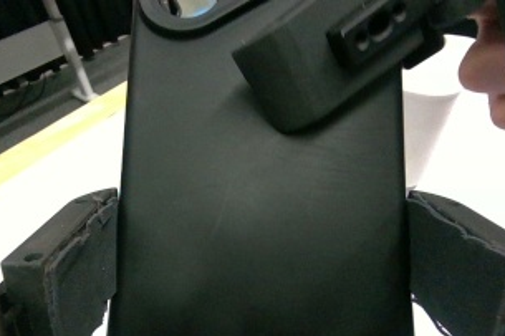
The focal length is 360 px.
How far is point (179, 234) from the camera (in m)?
0.082
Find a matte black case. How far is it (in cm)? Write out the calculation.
Location: (262, 310)
Endpoints: (121, 198), (403, 198)
Size in the image = 403 - 121 = 282 px
Real size ~ 6.5 cm
Depth = focal length * real size / size in the image = 360 * 6.5 / 282 = 8.3 cm
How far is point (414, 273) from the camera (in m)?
0.081
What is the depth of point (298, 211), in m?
0.081
